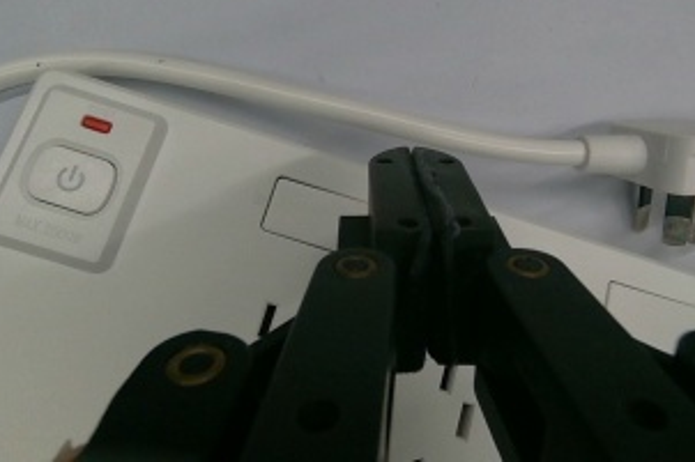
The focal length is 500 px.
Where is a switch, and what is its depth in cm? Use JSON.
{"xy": [70, 178], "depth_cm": 11.3}
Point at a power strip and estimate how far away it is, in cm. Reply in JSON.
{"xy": [148, 235], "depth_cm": 11.5}
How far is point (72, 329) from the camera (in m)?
0.109
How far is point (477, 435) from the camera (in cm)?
11.6
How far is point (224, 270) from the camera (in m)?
0.116
